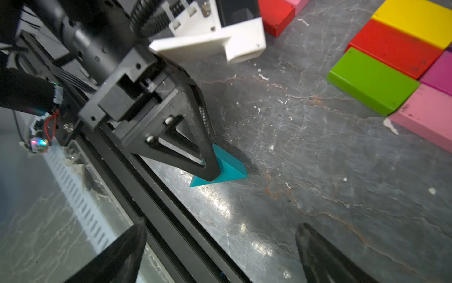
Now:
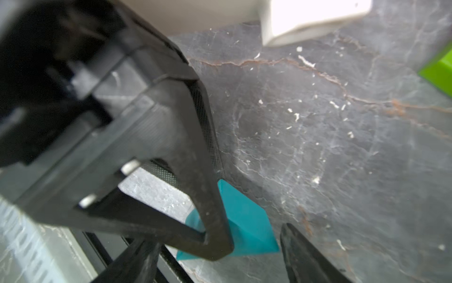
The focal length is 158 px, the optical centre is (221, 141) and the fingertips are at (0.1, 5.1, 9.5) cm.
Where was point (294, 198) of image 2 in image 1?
[259, 160]
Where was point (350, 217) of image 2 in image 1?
[292, 168]
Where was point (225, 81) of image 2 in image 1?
[216, 93]
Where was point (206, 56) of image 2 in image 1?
[204, 78]
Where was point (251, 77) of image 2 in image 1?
[231, 89]
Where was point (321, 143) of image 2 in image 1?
[274, 125]
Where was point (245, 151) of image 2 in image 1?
[229, 134]
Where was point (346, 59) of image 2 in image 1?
[286, 73]
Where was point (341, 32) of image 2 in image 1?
[283, 59]
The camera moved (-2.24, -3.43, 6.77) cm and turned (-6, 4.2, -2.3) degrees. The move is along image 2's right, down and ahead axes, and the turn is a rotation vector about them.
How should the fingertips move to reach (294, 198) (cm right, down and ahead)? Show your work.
Match in image 1: (259, 160)
Lens distortion: small
With the camera's turn undone = (259, 160) rotated by (6, -4.2, 2.3) degrees = (246, 144)
Shift in y = 144 - 198 = -54 px
Pixels from centre = 144 - 141 = 3 px
Depth = (focal length × move down - pixels from centre × move ahead) / shift = (158 × (-3.43) - 3 × 6.77) / (-54) = (-541.94 - 20.31) / (-54) = -562.25 / (-54) = 10.4 cm
Right of the camera ≈ 4.8 cm
Down from the camera ≈ 3.5 cm
From the fingertips = (right, down, depth) - fingertips = (4.8, 3.5, 10.4) - (0.1, 5.1, 9.5) = (4.7, -1.6, 0.9) cm
If I closed now, would that point be between the fingertips? no
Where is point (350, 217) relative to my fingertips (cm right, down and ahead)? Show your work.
Match in image 1: (292, 168)
Lens distortion: small
With the camera's turn undone = (292, 168) rotated by (6, -4.2, 2.3) degrees = (277, 153)
Shift in x = 277 - 350 = -73 px
Pixels from centre = 277 - 221 = 56 px
Depth = (focal length × move right - pixels from centre × move ahead) / shift = (158 × (-2.24) - 56 × 6.77) / (-73) = (-353.92 - 379.12) / (-73) = -733.04 / (-73) = 10.0 cm
Right of the camera ≈ 8.2 cm
Down from the camera ≈ 4.5 cm
From the fingertips = (right, down, depth) - fingertips = (8.2, 4.5, 10.0) - (0.1, 5.1, 9.5) = (8.1, -0.6, 0.5) cm
If I closed now, would that point be between the fingertips? no
